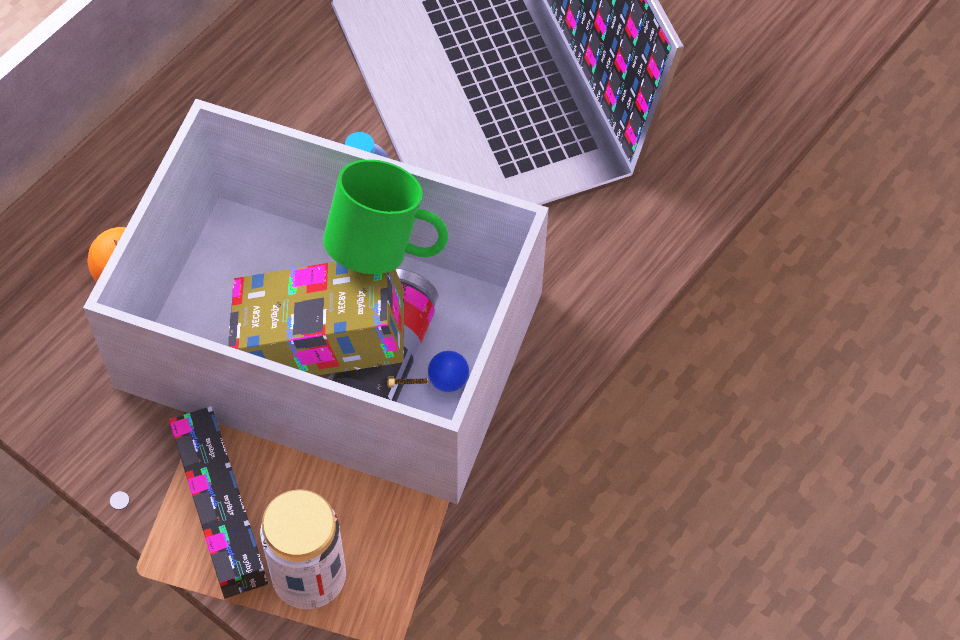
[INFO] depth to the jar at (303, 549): 1.6 metres.
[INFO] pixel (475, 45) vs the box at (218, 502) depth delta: 0.3 metres.
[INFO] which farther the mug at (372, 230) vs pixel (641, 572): Pixel (641, 572).
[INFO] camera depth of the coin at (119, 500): 1.8 metres.
